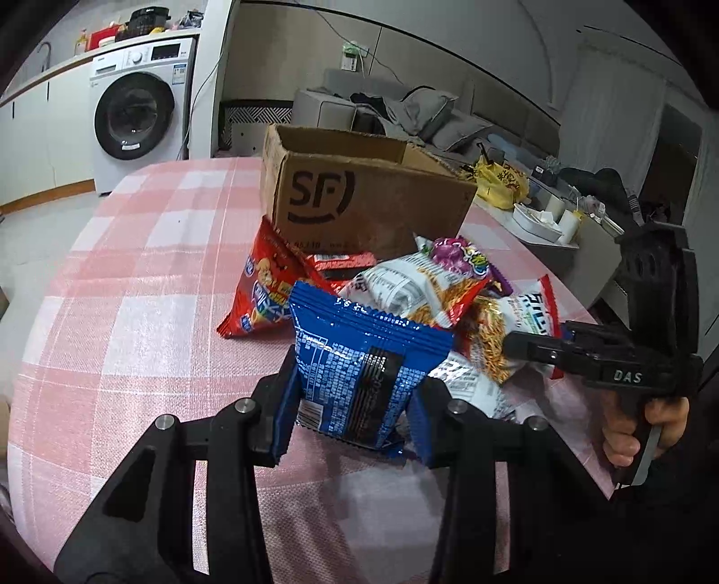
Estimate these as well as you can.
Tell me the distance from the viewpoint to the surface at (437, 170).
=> 0.392 metres
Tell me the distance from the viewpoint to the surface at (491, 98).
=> 2.422 metres
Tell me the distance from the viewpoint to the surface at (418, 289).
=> 0.219 metres
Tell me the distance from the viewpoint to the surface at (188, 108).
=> 1.261 metres
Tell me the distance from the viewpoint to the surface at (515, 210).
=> 1.078 metres
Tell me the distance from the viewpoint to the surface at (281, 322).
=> 0.247 metres
